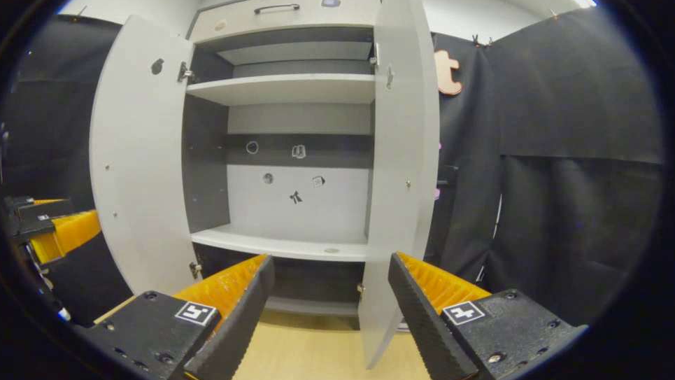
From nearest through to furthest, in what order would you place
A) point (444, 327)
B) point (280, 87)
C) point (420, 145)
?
1. point (444, 327)
2. point (420, 145)
3. point (280, 87)

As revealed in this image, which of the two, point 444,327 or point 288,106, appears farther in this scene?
point 288,106

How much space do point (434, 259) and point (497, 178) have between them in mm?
599

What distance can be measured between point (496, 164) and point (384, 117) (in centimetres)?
94.7

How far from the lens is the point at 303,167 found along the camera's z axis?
808 millimetres

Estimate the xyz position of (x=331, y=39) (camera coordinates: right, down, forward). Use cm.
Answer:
(-1.0, -45.8, 47.9)

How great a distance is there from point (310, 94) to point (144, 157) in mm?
489

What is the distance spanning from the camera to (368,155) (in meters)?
0.797

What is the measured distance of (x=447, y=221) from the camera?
3.432 feet

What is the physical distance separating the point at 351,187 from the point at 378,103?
440 millimetres

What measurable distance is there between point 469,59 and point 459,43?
0.401ft

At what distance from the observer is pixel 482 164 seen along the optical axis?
96.9cm

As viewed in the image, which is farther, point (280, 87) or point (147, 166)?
point (280, 87)

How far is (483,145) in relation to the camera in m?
0.948

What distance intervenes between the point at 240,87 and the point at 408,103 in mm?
436

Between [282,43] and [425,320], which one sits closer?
[425,320]

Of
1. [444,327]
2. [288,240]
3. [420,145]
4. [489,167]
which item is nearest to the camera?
[444,327]

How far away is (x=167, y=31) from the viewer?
277 mm

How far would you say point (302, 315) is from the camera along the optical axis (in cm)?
74.1

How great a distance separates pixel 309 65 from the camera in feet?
2.240

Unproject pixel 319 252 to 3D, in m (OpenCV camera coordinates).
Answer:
(-0.047, 0.194, 0.585)

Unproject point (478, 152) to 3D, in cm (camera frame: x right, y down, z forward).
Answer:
(71.7, -19.8, 95.8)

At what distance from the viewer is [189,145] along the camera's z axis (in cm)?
51.9
